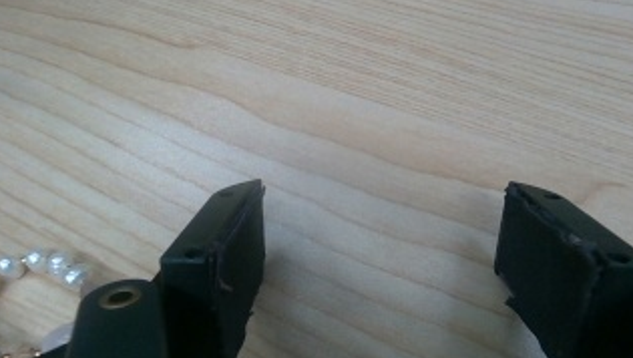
farther one between the spot at (420, 155) and the spot at (523, 15): the spot at (523, 15)
farther target (the spot at (127, 111), the spot at (475, 242)): the spot at (127, 111)
the spot at (501, 27) observed depth: 15.5 centimetres
